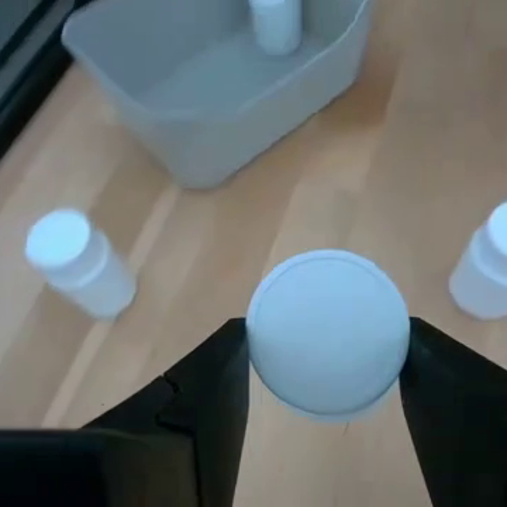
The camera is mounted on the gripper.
[request] Estimate how far from the lens the white cap at (328, 314) is. Measure in cm. Leave out the unit.
[reply] 9.6
[request] Give your best guess for how wide the white cap at (328, 314) is. Measure in cm. Leave out the unit.
[reply] 3.4
[request] the depth at the shallow pale grey-blue plastic basket? Measure in cm. Leave out the unit.
[reply] 37.4
